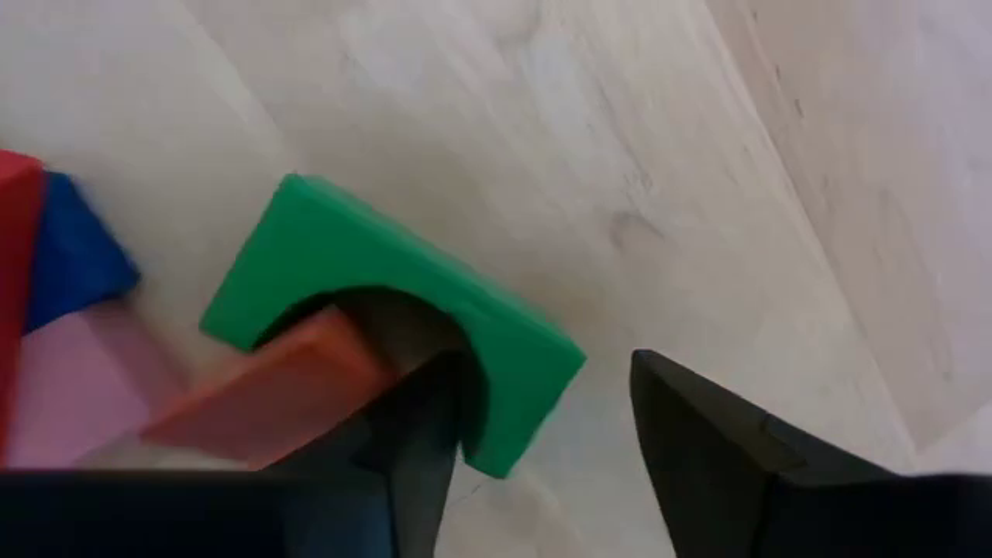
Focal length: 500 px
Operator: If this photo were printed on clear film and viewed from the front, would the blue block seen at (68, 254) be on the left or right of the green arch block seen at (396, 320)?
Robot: left
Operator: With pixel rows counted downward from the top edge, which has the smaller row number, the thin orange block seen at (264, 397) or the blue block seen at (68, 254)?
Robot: the blue block
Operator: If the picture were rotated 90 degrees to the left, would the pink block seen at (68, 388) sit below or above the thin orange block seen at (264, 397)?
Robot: below
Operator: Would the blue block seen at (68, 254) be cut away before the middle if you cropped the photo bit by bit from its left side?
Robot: yes
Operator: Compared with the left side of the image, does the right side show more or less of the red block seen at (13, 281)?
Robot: less
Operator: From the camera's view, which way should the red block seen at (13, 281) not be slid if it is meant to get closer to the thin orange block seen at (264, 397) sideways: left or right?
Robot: left
